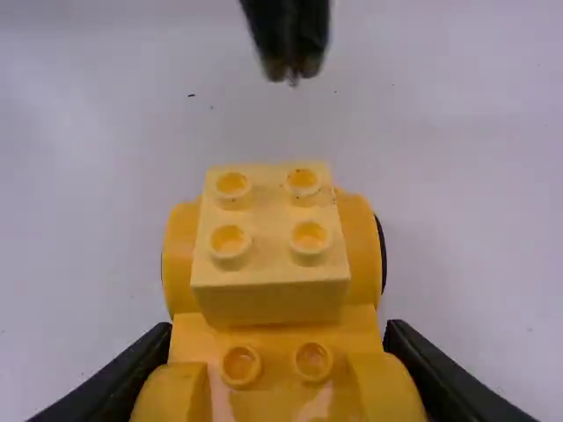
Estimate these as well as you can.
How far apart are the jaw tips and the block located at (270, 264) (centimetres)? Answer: 3.6 centimeters
